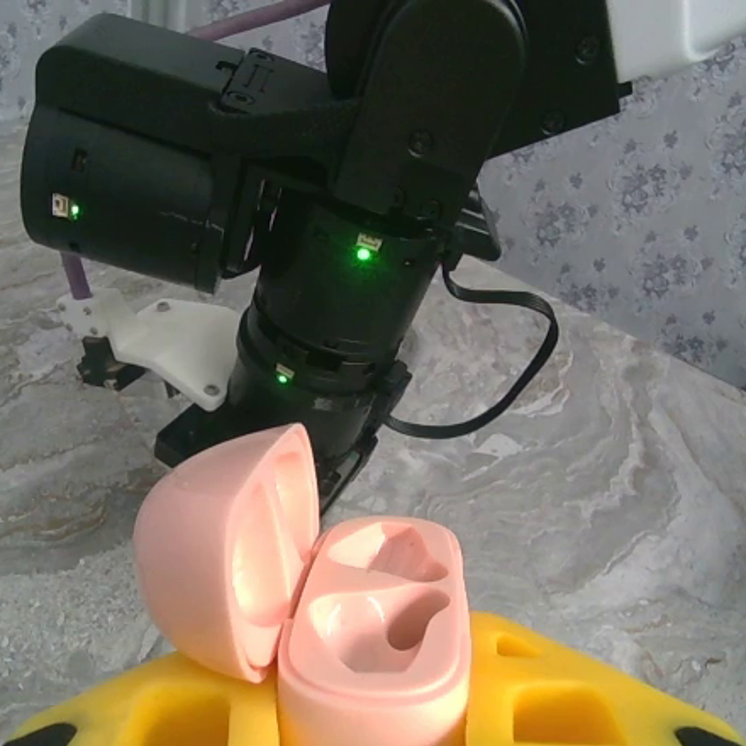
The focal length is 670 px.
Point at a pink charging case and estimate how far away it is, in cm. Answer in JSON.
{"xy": [356, 609], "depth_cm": 7.7}
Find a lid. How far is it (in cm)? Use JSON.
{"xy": [228, 526], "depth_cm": 6.4}
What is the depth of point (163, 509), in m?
0.069
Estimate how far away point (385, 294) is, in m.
0.209
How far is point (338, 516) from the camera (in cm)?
37.1
